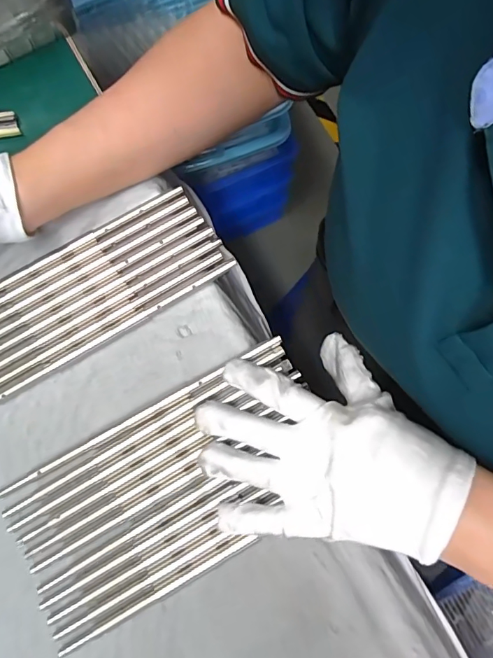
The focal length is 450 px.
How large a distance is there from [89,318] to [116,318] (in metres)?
0.019

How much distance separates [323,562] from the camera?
1.004ft

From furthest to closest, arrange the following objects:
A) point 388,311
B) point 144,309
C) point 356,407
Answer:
point 144,309 > point 356,407 > point 388,311

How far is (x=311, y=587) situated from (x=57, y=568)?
0.542 feet

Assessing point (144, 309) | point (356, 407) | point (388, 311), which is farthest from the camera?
point (144, 309)

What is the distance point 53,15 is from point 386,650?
49.7cm

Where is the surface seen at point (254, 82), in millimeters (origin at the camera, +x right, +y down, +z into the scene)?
(6, -174, 313)

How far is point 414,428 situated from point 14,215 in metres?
0.273

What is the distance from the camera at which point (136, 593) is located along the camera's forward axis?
0.295 metres

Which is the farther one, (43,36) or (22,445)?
(43,36)

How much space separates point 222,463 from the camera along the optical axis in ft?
0.958

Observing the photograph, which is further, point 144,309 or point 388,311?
point 144,309

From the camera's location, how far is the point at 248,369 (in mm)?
300

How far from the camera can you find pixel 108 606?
0.294 metres

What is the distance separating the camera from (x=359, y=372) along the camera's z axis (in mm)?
306

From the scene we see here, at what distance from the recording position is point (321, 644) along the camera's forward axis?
296mm

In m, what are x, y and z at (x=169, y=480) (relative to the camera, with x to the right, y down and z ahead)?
(-0.051, 0.100, 0.305)

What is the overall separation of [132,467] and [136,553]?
5.3 centimetres

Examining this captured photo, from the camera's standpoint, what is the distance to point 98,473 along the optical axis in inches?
12.00

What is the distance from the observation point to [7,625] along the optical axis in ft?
0.962

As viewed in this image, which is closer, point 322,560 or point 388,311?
point 388,311

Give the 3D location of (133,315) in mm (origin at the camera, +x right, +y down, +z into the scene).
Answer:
(-80, -10, 321)

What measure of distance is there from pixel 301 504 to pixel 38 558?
0.577 feet
